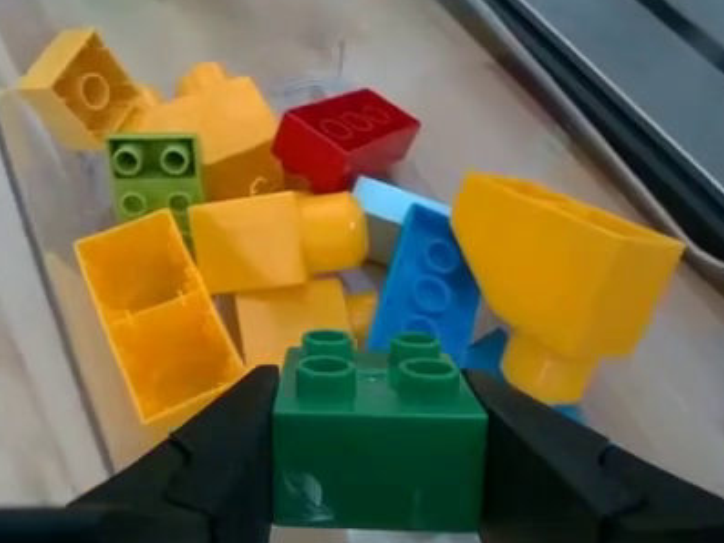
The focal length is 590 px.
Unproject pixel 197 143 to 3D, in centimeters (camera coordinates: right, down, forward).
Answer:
(-5.8, -4.5, 20.4)

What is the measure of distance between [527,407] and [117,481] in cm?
5.8

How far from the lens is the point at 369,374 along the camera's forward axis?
101mm

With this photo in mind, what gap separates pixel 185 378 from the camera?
0.17m

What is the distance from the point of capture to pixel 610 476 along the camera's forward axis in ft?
0.22

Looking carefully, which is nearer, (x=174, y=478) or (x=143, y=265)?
(x=174, y=478)

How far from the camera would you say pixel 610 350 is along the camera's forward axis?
17.6 cm

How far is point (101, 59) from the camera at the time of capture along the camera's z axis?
0.22 metres

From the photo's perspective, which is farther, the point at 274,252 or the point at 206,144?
the point at 206,144

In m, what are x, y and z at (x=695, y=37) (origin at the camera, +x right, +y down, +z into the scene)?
(0.958, -0.675, 1.798)

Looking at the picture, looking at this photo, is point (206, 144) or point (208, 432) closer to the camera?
point (208, 432)

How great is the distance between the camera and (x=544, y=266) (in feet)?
0.60

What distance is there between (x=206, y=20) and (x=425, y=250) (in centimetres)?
20.0

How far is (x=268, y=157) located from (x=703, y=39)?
6.479 ft

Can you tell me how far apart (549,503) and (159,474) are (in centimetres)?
4.6

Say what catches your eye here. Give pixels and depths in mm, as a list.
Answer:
- small green block (380,423): 85 mm

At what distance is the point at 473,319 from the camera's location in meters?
0.20

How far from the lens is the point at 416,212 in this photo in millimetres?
219
